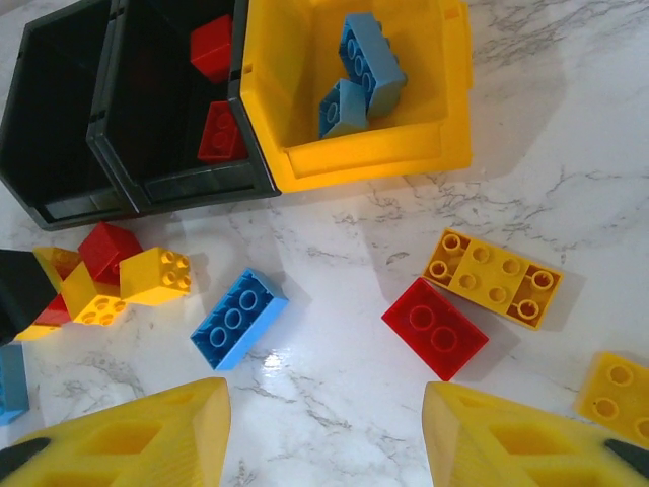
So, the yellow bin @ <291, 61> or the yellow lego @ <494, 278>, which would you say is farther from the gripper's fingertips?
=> the yellow bin
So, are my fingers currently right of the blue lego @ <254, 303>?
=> yes
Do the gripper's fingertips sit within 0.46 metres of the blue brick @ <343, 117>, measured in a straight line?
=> yes
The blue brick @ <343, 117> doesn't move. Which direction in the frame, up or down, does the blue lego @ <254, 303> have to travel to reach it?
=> up
